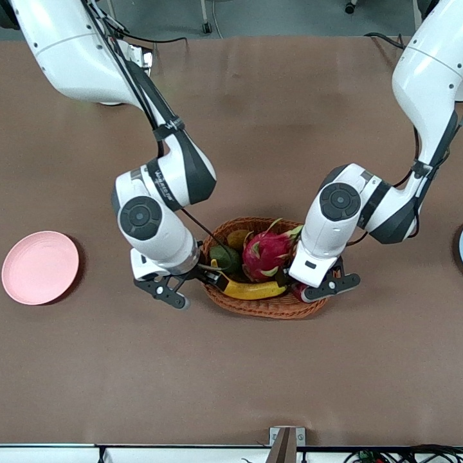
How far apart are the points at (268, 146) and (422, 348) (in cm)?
68.9
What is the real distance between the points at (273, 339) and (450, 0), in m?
0.79
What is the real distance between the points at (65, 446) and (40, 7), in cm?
89.6
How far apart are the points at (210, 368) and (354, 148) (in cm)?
72.0
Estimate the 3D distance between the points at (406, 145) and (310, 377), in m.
0.70
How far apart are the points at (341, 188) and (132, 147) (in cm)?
78.3
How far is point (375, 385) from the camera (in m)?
1.00
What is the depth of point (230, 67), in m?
1.33
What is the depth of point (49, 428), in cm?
97.9
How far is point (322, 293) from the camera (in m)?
0.82
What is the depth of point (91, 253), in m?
1.13
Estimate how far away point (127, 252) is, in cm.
112.9
